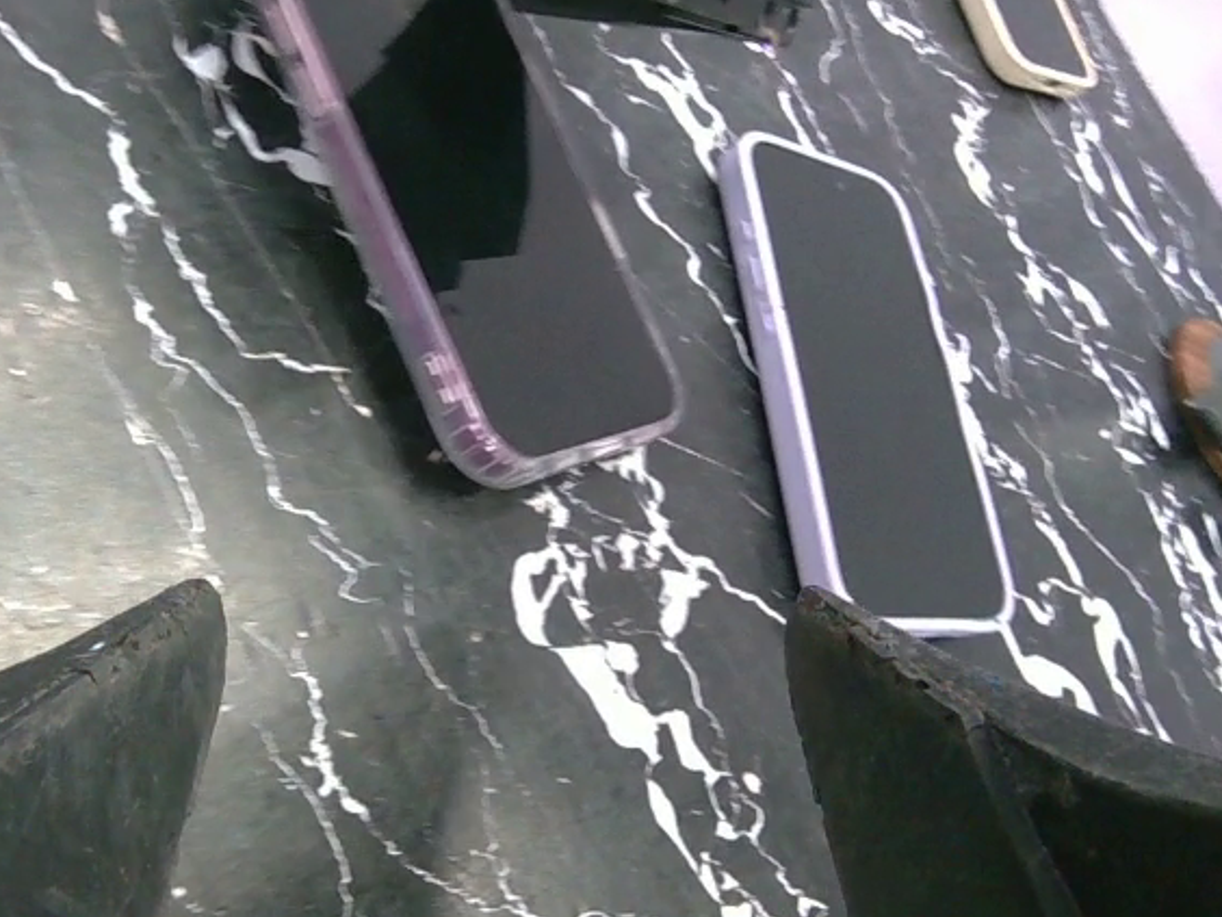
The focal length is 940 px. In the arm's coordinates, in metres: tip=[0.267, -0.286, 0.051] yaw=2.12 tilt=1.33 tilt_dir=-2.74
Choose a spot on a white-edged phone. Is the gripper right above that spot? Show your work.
White-edged phone: pixel (889, 506)
Going straight down, the gripper lands at: (402, 656)
Error right in the picture ~ 0.134 m
Error up in the picture ~ 0.055 m
Picture right, in the arm's axes = (cos(yaw), sin(yaw)) = (cos(2.12), sin(2.12)) = (-0.522, 0.853)
Picture up, in the arm's axes = (-sin(yaw), cos(yaw)) = (-0.853, -0.522)
Move = error right * picture right + error up * picture up = 0.134 * (-0.522, 0.853) + 0.055 * (-0.853, -0.522) = (-0.117, 0.086) m
New position = tip + move = (0.267, -0.286) + (-0.117, 0.086) = (0.150, -0.200) m
Length of the move = sqrt((-0.117)**2 + 0.086**2) = 0.145 m
Lined up (within 0.02 m)? 0.145 >= 0.02, so no
